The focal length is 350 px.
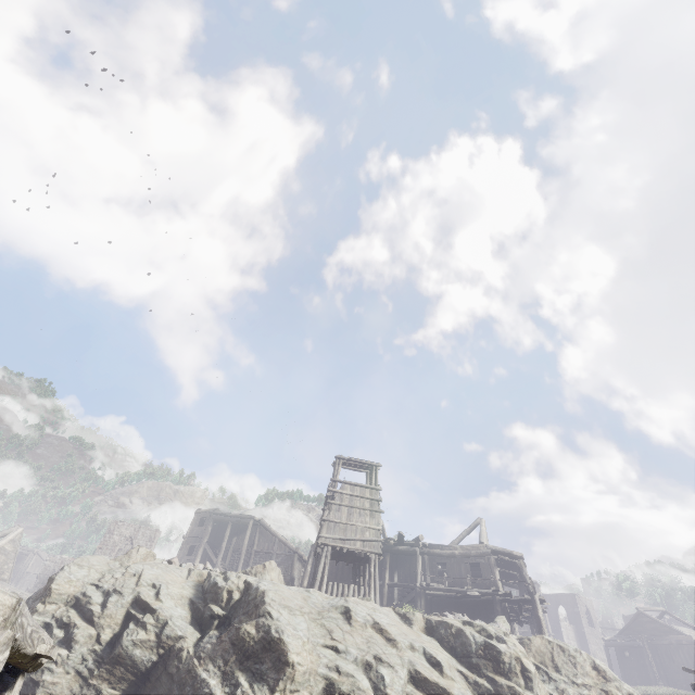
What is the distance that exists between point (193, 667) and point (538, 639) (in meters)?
14.2

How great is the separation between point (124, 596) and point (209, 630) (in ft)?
10.8

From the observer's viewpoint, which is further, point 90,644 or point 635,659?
point 635,659

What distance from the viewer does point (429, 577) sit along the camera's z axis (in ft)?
83.5

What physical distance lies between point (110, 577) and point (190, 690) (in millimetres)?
5474

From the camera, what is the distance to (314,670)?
32.4ft

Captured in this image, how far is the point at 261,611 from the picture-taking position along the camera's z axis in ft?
34.7

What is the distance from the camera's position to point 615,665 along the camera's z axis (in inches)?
2462

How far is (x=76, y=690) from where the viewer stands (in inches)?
398

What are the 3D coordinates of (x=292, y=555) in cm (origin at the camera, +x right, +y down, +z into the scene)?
(-577, 2188, 3656)

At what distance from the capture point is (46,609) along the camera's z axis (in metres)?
11.4

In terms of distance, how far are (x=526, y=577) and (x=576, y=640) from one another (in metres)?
50.6

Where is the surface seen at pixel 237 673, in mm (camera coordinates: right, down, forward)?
(-3021, 8943, 9523)

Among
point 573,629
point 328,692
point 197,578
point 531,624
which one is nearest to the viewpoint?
point 328,692

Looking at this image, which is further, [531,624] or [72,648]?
[531,624]

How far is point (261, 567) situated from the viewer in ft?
57.7

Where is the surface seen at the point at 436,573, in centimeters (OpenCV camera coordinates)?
(649, 1659, 2547)

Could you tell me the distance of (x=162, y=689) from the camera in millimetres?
10062

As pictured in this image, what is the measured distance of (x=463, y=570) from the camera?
25.0 metres

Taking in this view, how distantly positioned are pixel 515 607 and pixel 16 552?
36.6 metres

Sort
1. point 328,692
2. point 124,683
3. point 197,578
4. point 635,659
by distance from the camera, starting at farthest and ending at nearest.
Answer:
point 635,659 → point 197,578 → point 124,683 → point 328,692

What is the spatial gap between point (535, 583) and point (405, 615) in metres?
47.8

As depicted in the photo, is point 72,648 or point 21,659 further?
point 72,648
